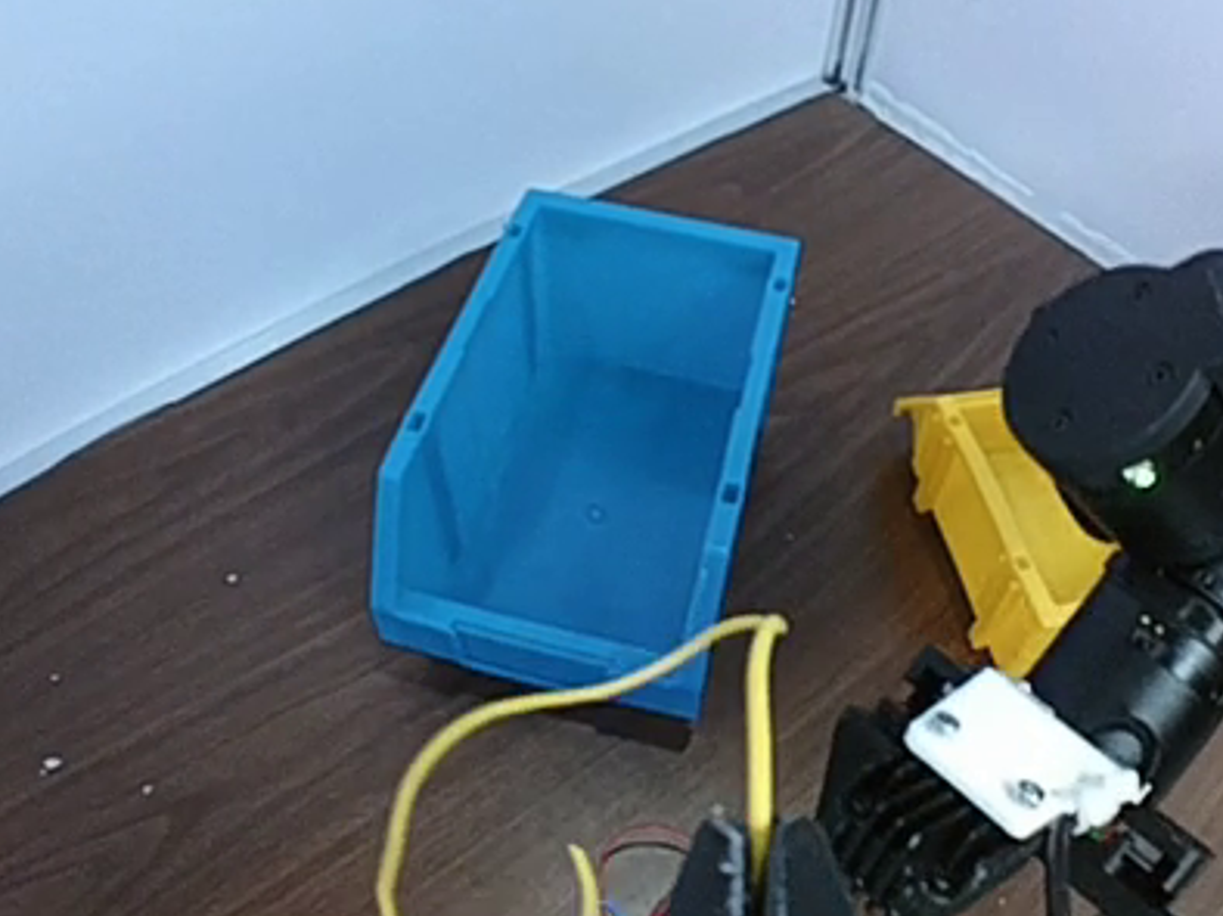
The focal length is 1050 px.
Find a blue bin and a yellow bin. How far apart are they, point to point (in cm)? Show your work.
Blue bin: pixel (566, 470), depth ≈ 56.6 cm
Yellow bin: pixel (1025, 563), depth ≈ 46.5 cm
Gap across the image ≈ 23.0 cm
Depth gap = 56.6 − 46.5 = 10.1 cm
Total distance = √(gap across the image² + depth gap²) = √(23.0² + 10.1²) = 25.1 cm
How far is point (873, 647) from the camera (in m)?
0.510
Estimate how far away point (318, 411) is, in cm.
57.6
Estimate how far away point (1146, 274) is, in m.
0.248
